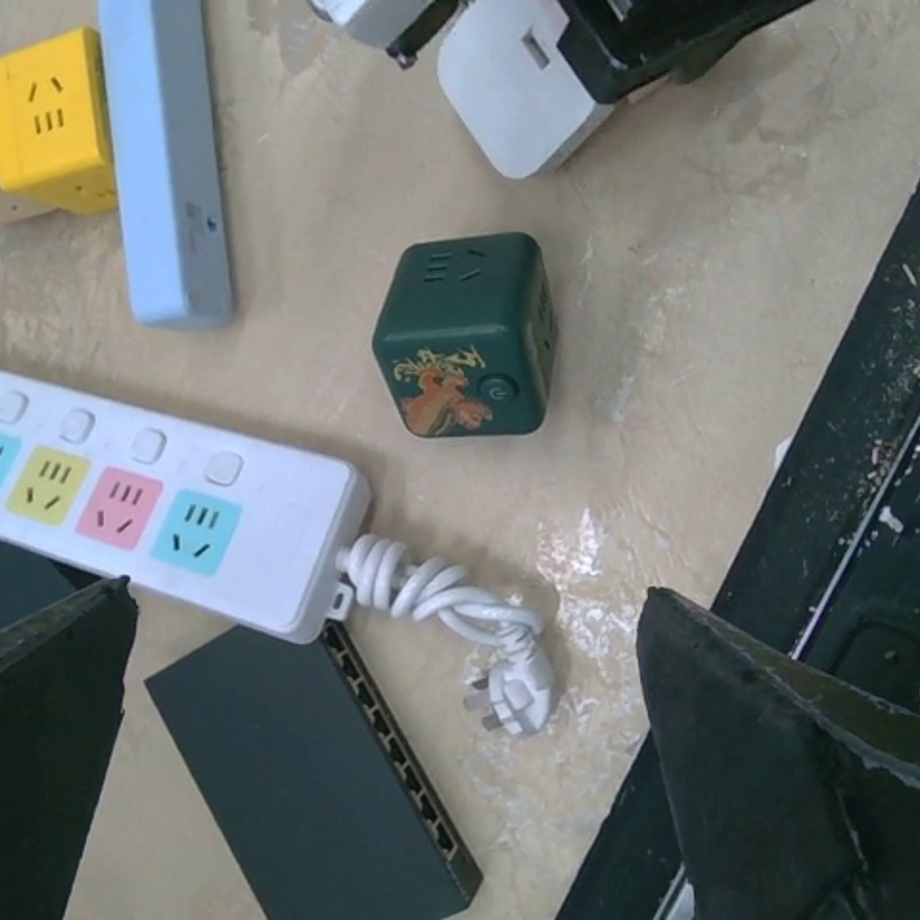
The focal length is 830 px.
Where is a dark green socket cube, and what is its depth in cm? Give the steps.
Pixel: (466, 336)
Edges: (462, 239), (469, 433)
Size in pixels = √((469 - 462)² + (433 - 239)²) = 194 px
Real size ≈ 7.3 cm
Depth = focal length × real size / size in pixels = 830 × 7.3 / 194 = 31.2 cm
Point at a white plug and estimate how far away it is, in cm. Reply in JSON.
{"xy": [516, 94], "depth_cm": 30.8}
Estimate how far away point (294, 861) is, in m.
0.383
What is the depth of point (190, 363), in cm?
40.9
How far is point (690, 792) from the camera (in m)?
0.118
